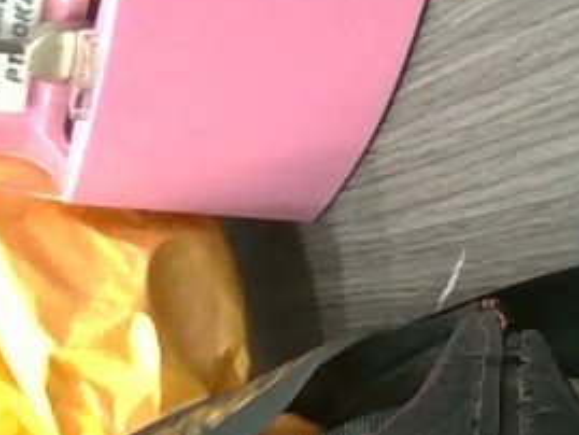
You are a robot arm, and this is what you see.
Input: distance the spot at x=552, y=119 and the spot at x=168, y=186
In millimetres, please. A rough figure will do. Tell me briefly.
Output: approx 97 millimetres
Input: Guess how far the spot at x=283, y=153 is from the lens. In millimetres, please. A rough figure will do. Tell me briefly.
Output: Somewhere near 233 millimetres.
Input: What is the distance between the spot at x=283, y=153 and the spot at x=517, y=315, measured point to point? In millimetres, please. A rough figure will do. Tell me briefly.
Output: Around 74 millimetres.
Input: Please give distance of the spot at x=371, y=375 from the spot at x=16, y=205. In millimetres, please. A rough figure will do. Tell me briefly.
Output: About 101 millimetres, straight-line.
